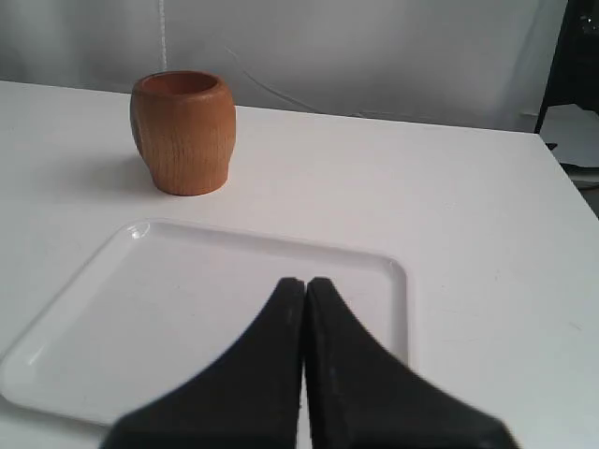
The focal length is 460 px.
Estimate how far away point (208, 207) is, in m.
0.479
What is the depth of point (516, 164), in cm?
61.1
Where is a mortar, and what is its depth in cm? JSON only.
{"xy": [182, 134], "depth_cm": 43.8}
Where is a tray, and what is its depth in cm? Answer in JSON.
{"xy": [104, 299], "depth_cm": 36.3}
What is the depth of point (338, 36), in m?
0.739
